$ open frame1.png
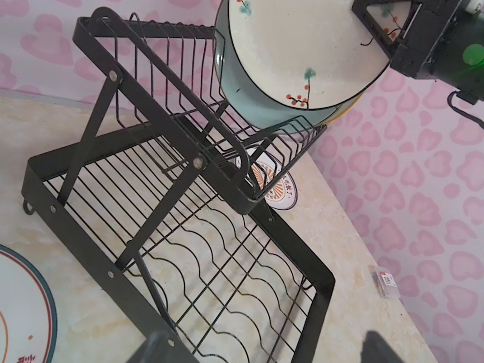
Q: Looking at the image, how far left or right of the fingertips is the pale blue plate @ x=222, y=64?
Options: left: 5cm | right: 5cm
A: left: 5cm
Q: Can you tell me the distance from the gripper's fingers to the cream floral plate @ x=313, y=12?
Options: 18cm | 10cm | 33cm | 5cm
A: 33cm
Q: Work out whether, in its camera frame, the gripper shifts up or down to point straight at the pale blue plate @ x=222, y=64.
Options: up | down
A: up
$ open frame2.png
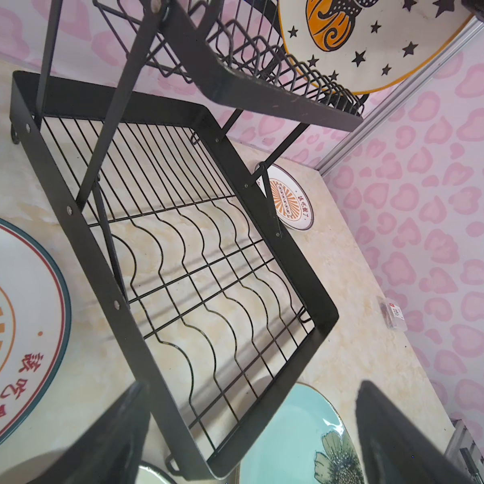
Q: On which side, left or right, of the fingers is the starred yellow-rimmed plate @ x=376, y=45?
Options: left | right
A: right
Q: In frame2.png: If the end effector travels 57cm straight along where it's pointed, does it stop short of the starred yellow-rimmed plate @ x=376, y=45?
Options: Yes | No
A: No
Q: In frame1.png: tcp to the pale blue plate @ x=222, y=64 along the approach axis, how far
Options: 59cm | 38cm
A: 38cm
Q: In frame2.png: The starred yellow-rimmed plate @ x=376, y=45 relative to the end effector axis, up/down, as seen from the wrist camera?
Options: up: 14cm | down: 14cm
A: up: 14cm
